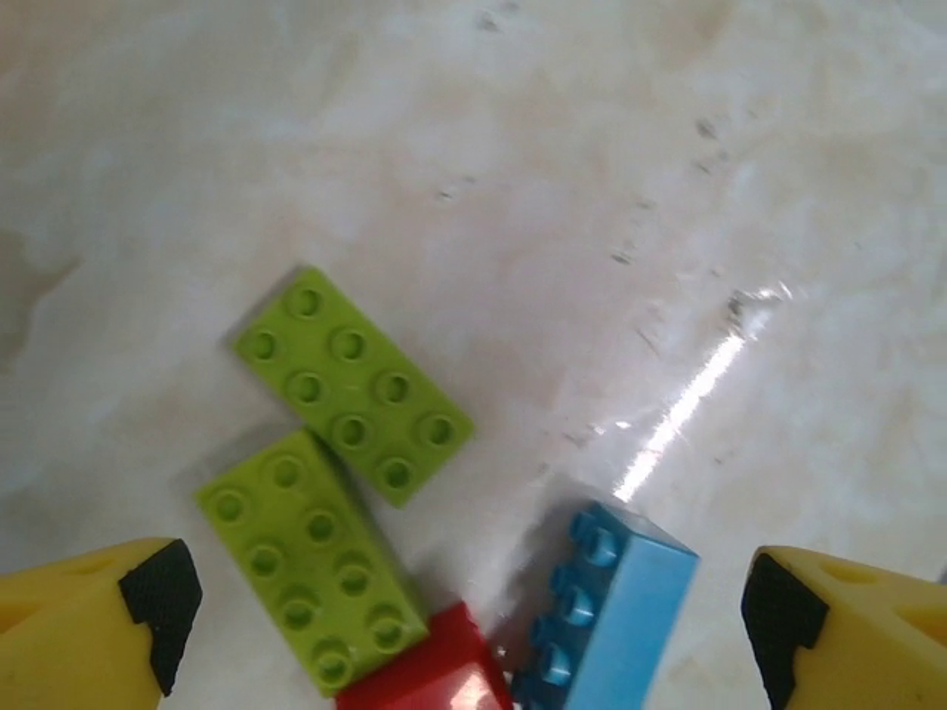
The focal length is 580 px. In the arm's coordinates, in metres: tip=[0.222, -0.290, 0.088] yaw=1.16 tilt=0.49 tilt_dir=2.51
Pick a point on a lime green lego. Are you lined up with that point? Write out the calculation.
Lime green lego: pixel (317, 562)
Going straight down, the gripper lands at: (437, 484)
Offset right in the image ≈ -0.032 m
Offset up in the image ≈ -0.017 m
Image right, in the arm's axes = (cos(yaw), sin(yaw)) = (cos(1.16), sin(1.16)) = (0.399, 0.917)
Image up, in the arm's axes = (-sin(yaw), cos(yaw)) = (-0.917, 0.399)
Move = offset right * image right + offset up * image up = -0.032 * (0.399, 0.917) + (-0.017) * (-0.917, 0.399) = (0.003, -0.036) m
Goal = tip + move = (0.222, -0.290) + (0.003, -0.036) = (0.225, -0.326) m
Length of the move = sqrt(0.003^2 + (-0.036)^2) = 0.036 m
Lined up (within 0.02 m)? 0.036 >= 0.02, so no
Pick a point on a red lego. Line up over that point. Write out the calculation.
Red lego: pixel (449, 672)
Going straight down, the gripper lands at: (437, 484)
Offset right in the image ≈ 0.001 m
Offset up in the image ≈ -0.041 m
Image right, in the arm's axes = (cos(yaw), sin(yaw)) = (cos(1.16), sin(1.16)) = (0.399, 0.917)
Image up, in the arm's axes = (-sin(yaw), cos(yaw)) = (-0.917, 0.399)
Move = offset right * image right + offset up * image up = 0.001 * (0.399, 0.917) + (-0.041) * (-0.917, 0.399) = (0.038, -0.015) m
Goal = tip + move = (0.222, -0.290) + (0.038, -0.015) = (0.260, -0.305) m
Length of the move = sqrt(0.038^2 + (-0.015)^2) = 0.041 m
Lined up to begin with (within 0.02 m)? 0.041 >= 0.02, so no
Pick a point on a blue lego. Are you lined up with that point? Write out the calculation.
Blue lego: pixel (619, 592)
Going straight down, the gripper lands at: (437, 484)
Offset right in the image ≈ 0.043 m
Offset up in the image ≈ -0.022 m
Image right, in the arm's axes = (cos(yaw), sin(yaw)) = (cos(1.16), sin(1.16)) = (0.399, 0.917)
Image up, in the arm's axes = (-sin(yaw), cos(yaw)) = (-0.917, 0.399)
Move = offset right * image right + offset up * image up = 0.043 * (0.399, 0.917) + (-0.022) * (-0.917, 0.399) = (0.037, 0.031) m
Goal = tip + move = (0.222, -0.290) + (0.037, 0.031) = (0.259, -0.259) m
Length of the move = sqrt(0.037^2 + 0.031^2) = 0.048 m
Lined up (within 0.02 m)? 0.048 >= 0.02, so no
